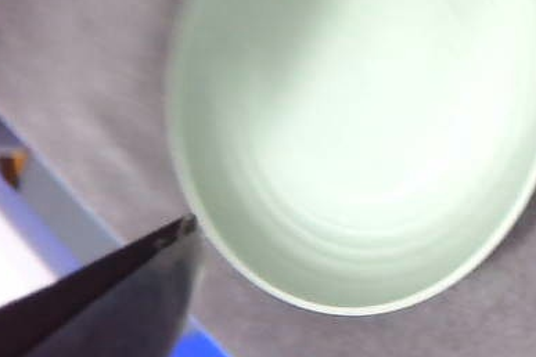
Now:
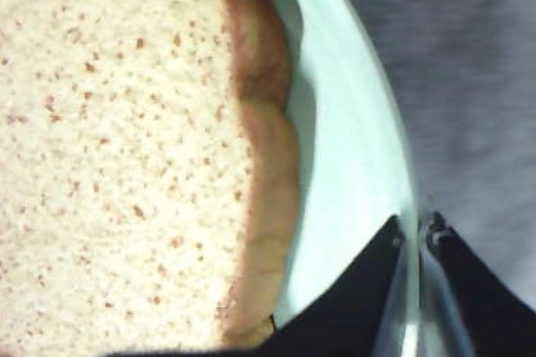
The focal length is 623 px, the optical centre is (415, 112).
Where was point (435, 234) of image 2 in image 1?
on the gripper
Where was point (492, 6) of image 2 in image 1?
out of view
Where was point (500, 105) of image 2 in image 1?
out of view
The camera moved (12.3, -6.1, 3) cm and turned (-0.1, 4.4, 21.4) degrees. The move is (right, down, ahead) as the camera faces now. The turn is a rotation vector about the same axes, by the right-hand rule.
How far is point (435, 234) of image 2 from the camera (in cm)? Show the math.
In image 1: it moves with the camera, so can't triangulate
Depth by eye ≈ 11.9 cm
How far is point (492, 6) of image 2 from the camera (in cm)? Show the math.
In image 1: out of view, so can't triangulate
Depth by eye ≈ 16.2 cm
